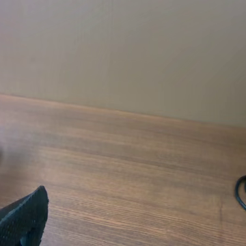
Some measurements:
What's the straight distance from the surface at (7,183) over to the plain wall at (158,55)?
(A) 5 in (B) 8 in (C) 17 in (D) 12 in

(C) 17 in

What depth would a depth sensor at the camera report for the surface at (35,200)?
(A) 16 in (B) 8 in (C) 4 in

(C) 4 in

Does the surface at (50,135) appear deeper in the image than the surface at (7,183)?
(A) No (B) Yes

(B) Yes

For this image, determine the depth of the plain wall at (158,55).
(A) 14 in (B) 36 in (C) 22 in

(C) 22 in

